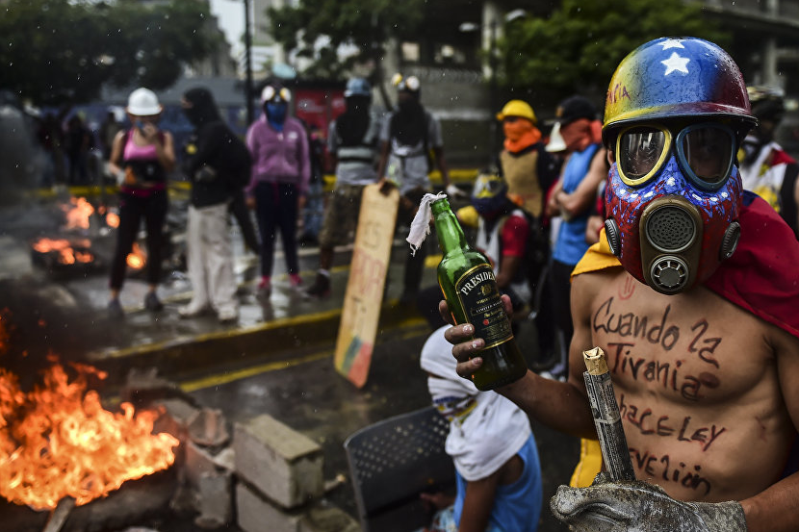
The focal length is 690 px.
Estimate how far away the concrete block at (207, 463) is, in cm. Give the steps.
Opposite edges: (182, 463), (233, 463)
Physical size ≈ 26.4 cm
Size in the image = 233 - 182 = 51 px
Distance from the camera = focal length × physical size / size in the image = 690 × 26.4 / 51 = 357.2 cm
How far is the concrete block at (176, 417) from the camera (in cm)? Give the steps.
Opposite edges: (153, 404), (189, 438)
Physical size ≈ 27.7 cm
Size in the image = √((189 - 153)² + (438 - 404)²) = 50 px
Distance from the camera = focal length × physical size / size in the image = 690 × 27.7 / 50 = 382.3 cm
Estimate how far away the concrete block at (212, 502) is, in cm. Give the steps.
Opposite edges: (214, 470), (214, 528)
Physical size ≈ 28.7 cm
Size in the image = 528 - 470 = 58 px
Distance from the camera = focal length × physical size / size in the image = 690 × 28.7 / 58 = 341.4 cm
